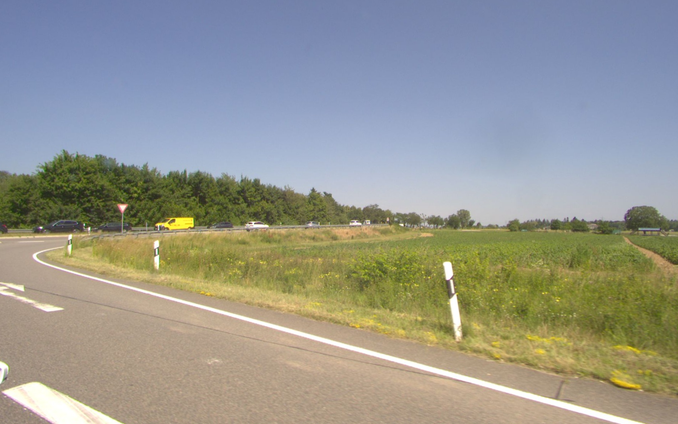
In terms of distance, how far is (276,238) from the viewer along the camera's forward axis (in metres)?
53.3

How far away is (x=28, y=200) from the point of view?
47988mm

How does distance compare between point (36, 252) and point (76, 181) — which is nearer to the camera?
point (36, 252)

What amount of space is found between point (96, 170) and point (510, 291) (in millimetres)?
56960

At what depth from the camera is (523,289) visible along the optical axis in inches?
309

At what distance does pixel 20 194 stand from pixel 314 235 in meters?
39.9

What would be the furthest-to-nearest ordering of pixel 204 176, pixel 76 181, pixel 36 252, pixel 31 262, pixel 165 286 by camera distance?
1. pixel 204 176
2. pixel 76 181
3. pixel 36 252
4. pixel 31 262
5. pixel 165 286

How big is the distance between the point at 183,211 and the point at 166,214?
3.25 meters

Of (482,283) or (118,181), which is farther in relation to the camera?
(118,181)

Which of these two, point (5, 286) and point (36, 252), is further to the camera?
point (36, 252)

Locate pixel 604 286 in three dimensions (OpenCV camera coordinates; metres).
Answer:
(5.50, 1.49, 7.77)

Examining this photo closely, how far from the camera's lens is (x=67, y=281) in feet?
31.6

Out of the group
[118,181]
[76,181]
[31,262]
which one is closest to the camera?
[31,262]

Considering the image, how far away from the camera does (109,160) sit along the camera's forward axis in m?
54.9

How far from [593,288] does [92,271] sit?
45.6 feet

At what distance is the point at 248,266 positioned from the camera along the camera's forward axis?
1233cm

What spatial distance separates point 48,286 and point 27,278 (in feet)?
6.01

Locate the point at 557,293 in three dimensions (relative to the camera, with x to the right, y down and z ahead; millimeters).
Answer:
(4649, 1664, 7964)

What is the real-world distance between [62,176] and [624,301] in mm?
58587

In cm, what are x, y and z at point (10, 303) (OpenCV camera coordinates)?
(-604, 162, 697)

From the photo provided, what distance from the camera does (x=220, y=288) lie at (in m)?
8.62

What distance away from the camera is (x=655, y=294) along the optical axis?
692cm

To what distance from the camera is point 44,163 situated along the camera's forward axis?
48.3 metres
